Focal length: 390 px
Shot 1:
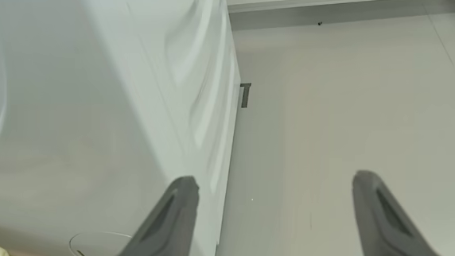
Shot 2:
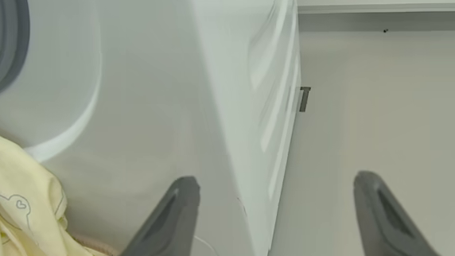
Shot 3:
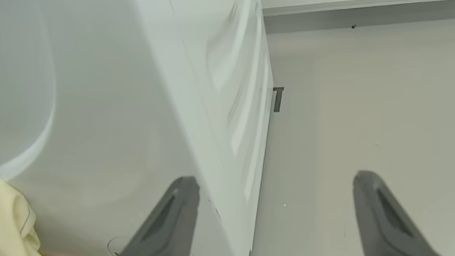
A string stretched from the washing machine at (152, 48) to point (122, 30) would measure 23 millimeters.
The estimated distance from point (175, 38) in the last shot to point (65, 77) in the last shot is 87 millimeters.
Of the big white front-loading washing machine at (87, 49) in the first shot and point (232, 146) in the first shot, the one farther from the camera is point (232, 146) in the first shot.
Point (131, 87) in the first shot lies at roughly 320 millimeters from the camera.
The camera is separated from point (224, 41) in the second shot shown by 313 millimeters.
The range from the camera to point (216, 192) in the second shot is 399 millimeters.
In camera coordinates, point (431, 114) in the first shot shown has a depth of 689 millimeters.
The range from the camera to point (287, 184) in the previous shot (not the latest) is 645 millimeters.
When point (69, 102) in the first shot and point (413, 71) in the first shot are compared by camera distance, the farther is point (413, 71) in the first shot.
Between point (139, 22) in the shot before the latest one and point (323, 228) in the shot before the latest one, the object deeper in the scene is point (323, 228) in the shot before the latest one.
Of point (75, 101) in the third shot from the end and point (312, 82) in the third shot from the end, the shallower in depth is point (75, 101) in the third shot from the end.
